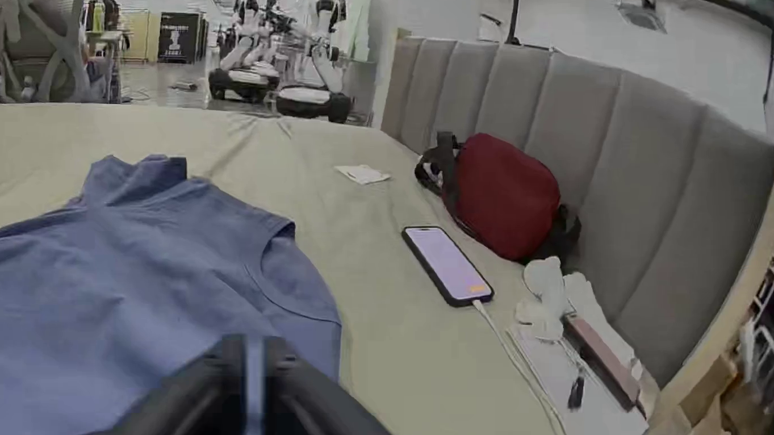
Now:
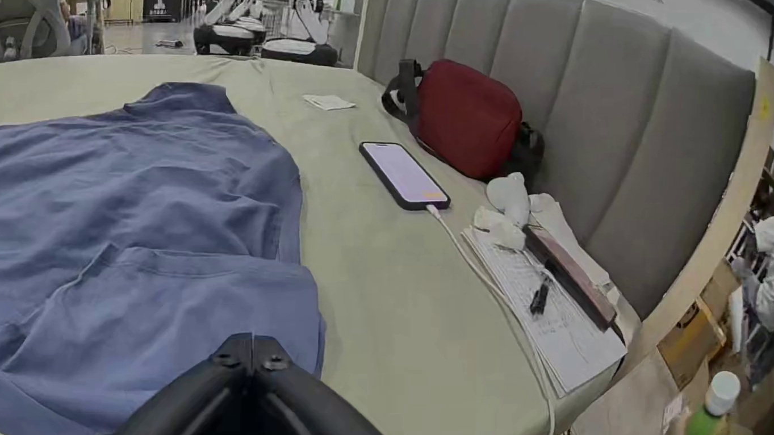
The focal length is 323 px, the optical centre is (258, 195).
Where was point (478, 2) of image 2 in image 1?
[513, 70]
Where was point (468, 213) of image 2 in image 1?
[510, 305]
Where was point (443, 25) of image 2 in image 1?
[476, 92]
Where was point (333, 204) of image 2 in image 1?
[386, 309]
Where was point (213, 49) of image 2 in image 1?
[228, 94]
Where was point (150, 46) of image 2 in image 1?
[164, 87]
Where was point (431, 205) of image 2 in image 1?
[477, 301]
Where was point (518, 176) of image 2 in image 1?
[555, 260]
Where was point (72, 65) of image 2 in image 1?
[89, 116]
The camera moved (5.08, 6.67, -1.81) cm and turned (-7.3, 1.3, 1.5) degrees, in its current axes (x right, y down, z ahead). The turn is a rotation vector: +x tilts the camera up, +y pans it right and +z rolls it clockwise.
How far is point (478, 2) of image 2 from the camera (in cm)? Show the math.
Match in image 1: (513, 70)
Lens distortion: too large to triangulate
Depth ≈ 48.6 cm
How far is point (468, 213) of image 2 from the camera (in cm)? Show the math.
Match in image 1: (510, 305)
Lens distortion: too large to triangulate
Depth ≈ 36.2 cm
